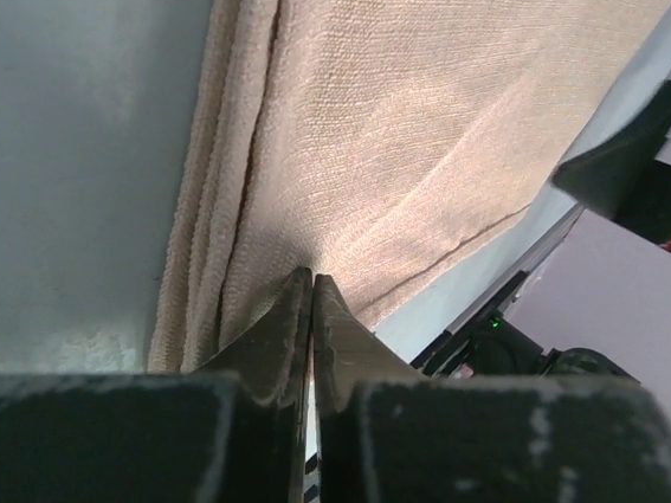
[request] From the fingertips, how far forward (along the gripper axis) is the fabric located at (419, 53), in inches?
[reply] 1.2 inches.
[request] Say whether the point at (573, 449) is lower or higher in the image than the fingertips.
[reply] Lower.
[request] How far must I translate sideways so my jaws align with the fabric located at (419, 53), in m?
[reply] 0.027 meters to the right.
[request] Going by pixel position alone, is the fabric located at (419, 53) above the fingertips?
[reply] Yes.
